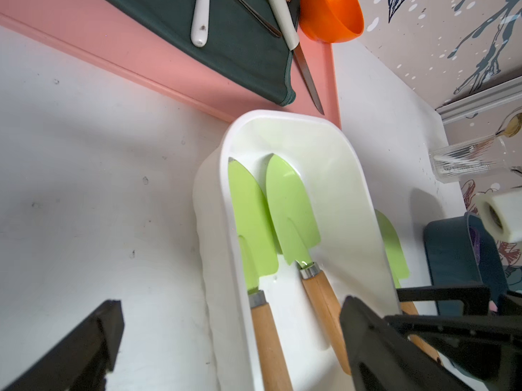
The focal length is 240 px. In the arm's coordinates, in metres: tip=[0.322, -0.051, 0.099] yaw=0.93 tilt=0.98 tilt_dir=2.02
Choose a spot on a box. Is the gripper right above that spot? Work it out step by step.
Box: pixel (295, 127)
Spot straight below the gripper: (159, 291)
Gap right in the image: about 0.077 m
Gap up in the image: about 0.114 m
Image right, in the arm's axes = (cos(yaw), sin(yaw)) = (cos(0.93), sin(0.93)) = (0.598, 0.802)
Image up, in the arm's axes = (-sin(yaw), cos(yaw)) = (-0.802, 0.598)
Move = gap right * image right + gap up * image up = 0.077 * (0.598, 0.802) + 0.114 * (-0.802, 0.598) = (-0.045, 0.130) m
Goal = tip + move = (0.322, -0.051) + (-0.045, 0.130) = (0.277, 0.079) m
Length of the move = sqrt((-0.045)^2 + 0.130^2) = 0.138 m
Lined up (within 0.02 m)? 0.138 >= 0.02, so no
